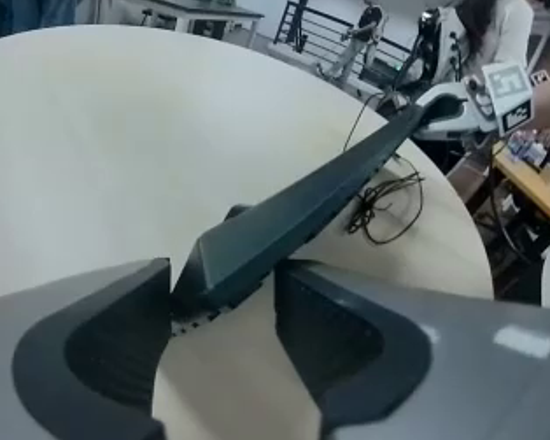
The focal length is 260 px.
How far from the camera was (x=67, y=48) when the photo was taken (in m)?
0.359

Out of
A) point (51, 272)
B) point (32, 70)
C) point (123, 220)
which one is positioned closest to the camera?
point (51, 272)

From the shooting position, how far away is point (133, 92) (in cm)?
35.0

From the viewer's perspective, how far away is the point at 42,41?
0.343 meters

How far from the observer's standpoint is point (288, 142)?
1.338ft

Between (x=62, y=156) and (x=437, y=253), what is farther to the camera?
(x=437, y=253)

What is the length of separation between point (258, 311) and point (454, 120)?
388 mm

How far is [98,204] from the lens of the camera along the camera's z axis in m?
0.216

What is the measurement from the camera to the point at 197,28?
206.0cm

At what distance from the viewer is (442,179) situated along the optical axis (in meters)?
0.494

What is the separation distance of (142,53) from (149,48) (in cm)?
4.5

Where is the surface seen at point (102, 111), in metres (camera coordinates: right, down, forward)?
(-0.236, -0.138, 0.292)

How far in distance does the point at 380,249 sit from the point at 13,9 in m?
1.748

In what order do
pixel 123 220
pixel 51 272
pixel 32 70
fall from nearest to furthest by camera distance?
1. pixel 51 272
2. pixel 123 220
3. pixel 32 70

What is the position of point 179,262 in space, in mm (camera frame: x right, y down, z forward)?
(-77, 37, 216)

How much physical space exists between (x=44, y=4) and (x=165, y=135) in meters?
1.369

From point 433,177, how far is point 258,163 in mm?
360

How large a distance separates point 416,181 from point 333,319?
0.434m

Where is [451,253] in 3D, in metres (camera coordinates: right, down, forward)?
(0.234, 0.055, 0.342)

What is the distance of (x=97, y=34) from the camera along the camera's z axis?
17.65 inches

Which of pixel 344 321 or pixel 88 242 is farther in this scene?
pixel 88 242

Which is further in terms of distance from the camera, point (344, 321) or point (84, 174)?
point (84, 174)

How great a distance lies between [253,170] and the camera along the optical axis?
0.330 meters
